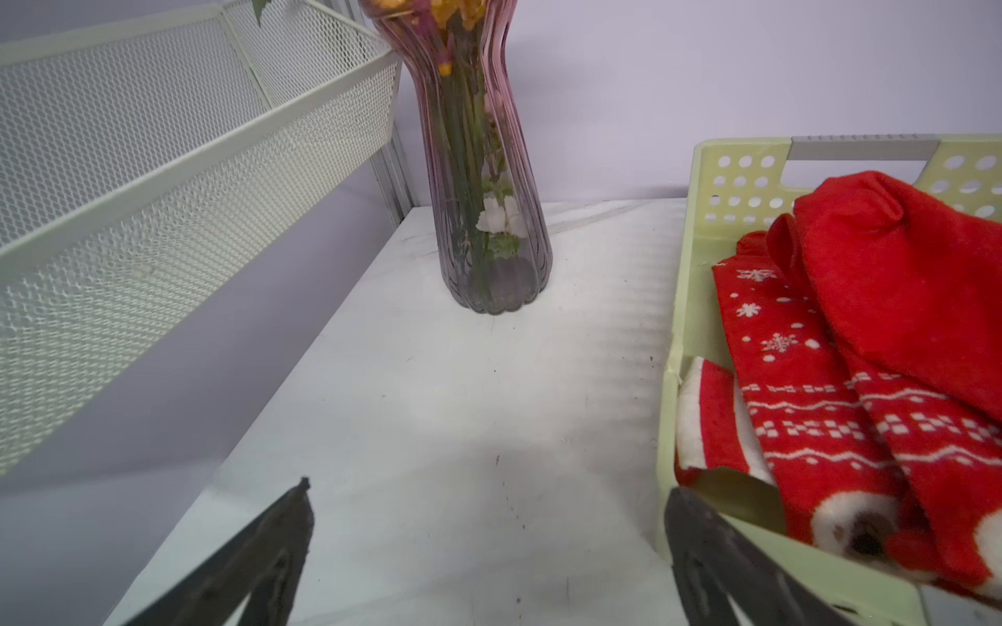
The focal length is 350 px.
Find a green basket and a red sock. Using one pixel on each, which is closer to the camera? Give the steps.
Green basket: at (739, 196), depth: about 29.8 cm
Red sock: at (840, 481), depth: about 14.4 cm
Depths: 14.4 < 29.8
Closer to the camera: red sock
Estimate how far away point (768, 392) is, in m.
0.181
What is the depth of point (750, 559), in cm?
7.1
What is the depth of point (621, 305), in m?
0.294
